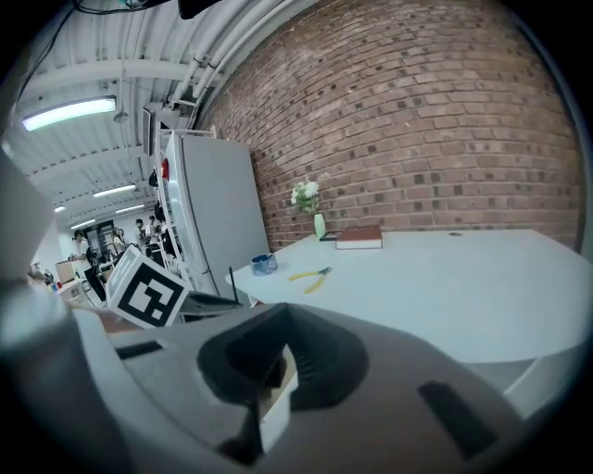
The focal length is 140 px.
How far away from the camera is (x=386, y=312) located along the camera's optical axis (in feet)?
0.62

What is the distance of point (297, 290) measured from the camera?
1.028 ft

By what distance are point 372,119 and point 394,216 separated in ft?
1.53

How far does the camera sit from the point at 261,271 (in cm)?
41.5

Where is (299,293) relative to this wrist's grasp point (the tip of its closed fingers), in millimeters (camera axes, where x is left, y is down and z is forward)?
(-25, 73, 192)

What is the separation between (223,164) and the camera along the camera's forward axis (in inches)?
30.59

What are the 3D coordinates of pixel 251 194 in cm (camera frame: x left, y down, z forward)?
(28.2, -30.0, 94.8)

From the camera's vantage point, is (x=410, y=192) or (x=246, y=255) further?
(x=246, y=255)

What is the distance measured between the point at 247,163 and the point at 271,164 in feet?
0.56

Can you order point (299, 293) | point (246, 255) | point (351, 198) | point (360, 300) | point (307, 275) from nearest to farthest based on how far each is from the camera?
point (360, 300) < point (299, 293) < point (307, 275) < point (351, 198) < point (246, 255)

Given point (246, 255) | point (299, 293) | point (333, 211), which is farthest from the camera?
point (246, 255)

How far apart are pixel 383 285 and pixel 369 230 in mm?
358

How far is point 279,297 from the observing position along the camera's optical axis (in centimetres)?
29.8

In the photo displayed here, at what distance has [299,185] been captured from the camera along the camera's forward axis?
72.2cm

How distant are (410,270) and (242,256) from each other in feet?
2.84

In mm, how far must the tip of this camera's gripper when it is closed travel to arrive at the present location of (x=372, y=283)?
252

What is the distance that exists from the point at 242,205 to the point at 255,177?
0.31 metres

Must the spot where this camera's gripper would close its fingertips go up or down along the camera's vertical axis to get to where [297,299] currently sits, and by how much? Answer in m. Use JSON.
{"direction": "down", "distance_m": 0.078}

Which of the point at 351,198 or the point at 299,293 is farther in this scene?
the point at 351,198

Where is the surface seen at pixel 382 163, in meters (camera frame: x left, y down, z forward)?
(-0.414, -0.337, 0.530)

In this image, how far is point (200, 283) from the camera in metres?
0.81

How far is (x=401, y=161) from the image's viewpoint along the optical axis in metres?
0.48

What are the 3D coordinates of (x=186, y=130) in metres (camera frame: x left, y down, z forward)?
(0.966, -0.983, 0.924)

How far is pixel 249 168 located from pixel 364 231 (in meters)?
0.86

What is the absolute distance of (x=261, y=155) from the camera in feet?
3.09

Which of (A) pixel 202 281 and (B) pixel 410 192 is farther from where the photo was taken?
(A) pixel 202 281

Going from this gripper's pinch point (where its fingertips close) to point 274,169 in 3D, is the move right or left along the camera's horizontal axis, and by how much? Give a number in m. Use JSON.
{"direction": "left", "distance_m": 0.108}
